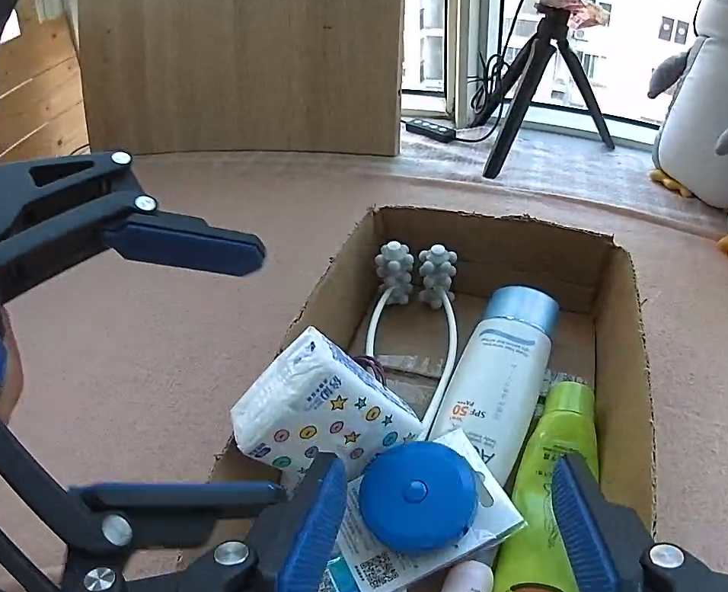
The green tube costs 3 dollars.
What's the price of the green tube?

3 dollars

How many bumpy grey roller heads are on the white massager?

Two

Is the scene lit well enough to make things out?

Yes, it's bright, with daylight coming through the window.

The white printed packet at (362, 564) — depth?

176mm from the camera.

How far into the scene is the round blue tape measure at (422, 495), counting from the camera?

Close to 177mm.

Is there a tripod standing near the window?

Yes, a black tripod is standing by the window.

